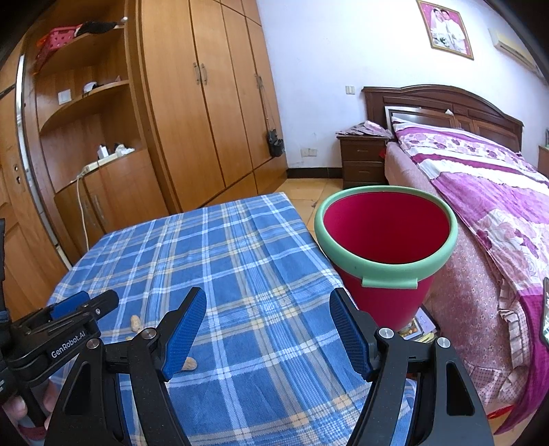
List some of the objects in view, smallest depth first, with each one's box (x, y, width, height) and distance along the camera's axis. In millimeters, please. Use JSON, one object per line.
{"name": "blue plaid tablecloth", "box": [49, 193, 320, 253], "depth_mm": 170}
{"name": "red trash can", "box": [315, 186, 142, 145], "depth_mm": 441}
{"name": "brown wooden nightstand", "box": [337, 135, 51, 54], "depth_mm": 1675}
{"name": "black bag", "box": [267, 129, 18, 28], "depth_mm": 1818}

